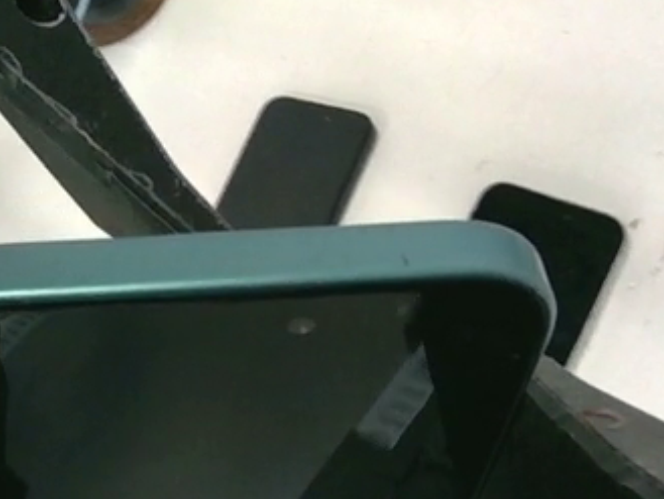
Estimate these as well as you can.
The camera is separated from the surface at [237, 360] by 97 millimetres.
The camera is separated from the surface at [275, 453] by 111 millimetres.
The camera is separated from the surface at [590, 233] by 408 millimetres.
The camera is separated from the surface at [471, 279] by 92 millimetres.
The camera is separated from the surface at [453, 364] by 102 millimetres.
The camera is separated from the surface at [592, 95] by 437 millimetres.
